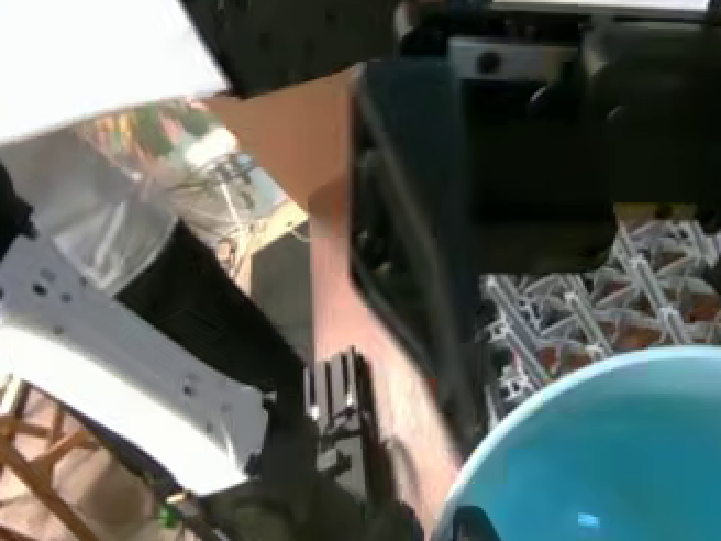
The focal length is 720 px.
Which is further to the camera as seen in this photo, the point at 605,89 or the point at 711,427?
the point at 605,89

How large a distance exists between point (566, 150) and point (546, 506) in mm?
83

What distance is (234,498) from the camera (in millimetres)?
482

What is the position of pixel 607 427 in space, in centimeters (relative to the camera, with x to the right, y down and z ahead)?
(4.3, 2.7, 12.0)

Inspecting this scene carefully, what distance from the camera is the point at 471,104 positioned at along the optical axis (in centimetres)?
16.6

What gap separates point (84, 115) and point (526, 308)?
43.5 centimetres

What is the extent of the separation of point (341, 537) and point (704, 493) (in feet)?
1.510

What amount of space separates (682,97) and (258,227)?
2.682m

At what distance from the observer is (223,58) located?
0.243m

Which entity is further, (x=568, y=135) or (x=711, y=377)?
(x=568, y=135)

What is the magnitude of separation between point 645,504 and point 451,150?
77mm

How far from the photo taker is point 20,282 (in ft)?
1.252

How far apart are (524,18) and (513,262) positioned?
6.3cm

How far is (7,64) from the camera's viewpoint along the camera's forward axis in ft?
0.884

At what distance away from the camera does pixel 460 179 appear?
0.135 metres

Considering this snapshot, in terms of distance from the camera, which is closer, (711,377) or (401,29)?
(711,377)

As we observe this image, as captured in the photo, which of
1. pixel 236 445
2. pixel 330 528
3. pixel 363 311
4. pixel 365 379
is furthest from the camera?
pixel 363 311

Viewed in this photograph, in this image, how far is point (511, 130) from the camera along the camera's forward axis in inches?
6.59

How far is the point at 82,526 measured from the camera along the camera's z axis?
2234 millimetres

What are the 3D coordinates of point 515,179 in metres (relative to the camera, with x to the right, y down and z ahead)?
(0.038, -0.022, 0.173)

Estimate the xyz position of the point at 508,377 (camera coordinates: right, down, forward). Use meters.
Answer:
(0.120, 0.086, 0.565)

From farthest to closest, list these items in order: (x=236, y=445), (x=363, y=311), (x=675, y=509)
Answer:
(x=363, y=311)
(x=236, y=445)
(x=675, y=509)

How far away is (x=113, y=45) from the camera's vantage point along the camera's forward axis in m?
0.253
